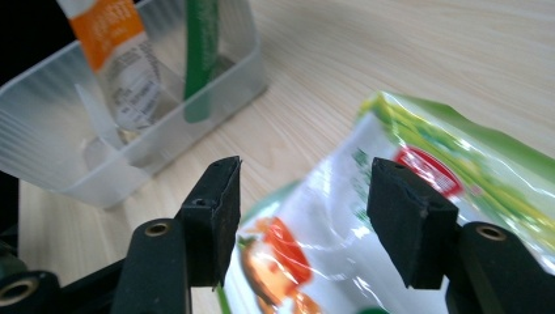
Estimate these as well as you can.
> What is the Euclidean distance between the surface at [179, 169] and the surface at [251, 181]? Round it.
0.08 m
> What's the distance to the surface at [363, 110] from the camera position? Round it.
0.19 m
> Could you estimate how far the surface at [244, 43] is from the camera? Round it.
0.31 m
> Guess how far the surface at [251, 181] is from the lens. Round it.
0.24 m
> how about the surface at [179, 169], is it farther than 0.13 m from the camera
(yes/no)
yes
